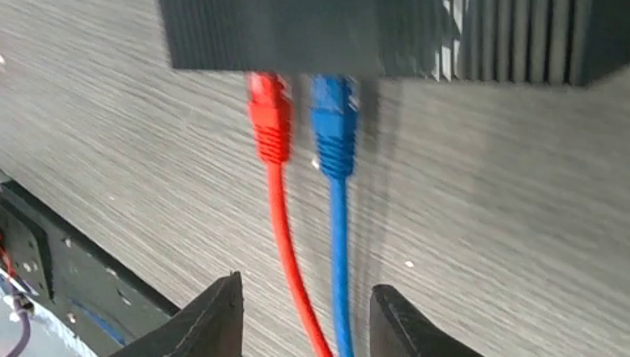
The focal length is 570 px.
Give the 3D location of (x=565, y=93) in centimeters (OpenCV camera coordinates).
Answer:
(6.2, -2.1, 14.2)

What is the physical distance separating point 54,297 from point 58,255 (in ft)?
0.174

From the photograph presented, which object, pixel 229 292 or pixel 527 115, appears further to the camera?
pixel 527 115

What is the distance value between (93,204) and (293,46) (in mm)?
236

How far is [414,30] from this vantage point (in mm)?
134

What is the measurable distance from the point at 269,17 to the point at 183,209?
14.1cm

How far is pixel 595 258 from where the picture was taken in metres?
0.149

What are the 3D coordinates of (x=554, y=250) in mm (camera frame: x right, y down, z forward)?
(67, 20, 156)

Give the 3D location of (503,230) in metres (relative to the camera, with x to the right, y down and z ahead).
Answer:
(0.055, 0.015, 0.165)

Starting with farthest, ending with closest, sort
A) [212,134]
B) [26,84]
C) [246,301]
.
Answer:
[26,84] → [246,301] → [212,134]

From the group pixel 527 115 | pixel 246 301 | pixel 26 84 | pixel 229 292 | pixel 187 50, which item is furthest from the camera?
pixel 26 84

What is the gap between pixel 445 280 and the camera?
0.606 ft

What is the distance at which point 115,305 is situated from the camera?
37.6 centimetres

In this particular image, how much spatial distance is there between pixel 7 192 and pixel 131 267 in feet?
0.555

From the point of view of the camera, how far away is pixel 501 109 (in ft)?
0.506

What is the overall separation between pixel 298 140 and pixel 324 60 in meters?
0.058

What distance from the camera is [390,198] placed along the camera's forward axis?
7.47 inches

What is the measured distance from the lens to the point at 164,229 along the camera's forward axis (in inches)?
11.78

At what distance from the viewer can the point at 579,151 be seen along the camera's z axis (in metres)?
0.143

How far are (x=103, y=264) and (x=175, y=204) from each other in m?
0.118

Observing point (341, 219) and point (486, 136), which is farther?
point (341, 219)

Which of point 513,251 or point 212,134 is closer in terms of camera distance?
point 513,251

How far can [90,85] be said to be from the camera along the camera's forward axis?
30.0cm
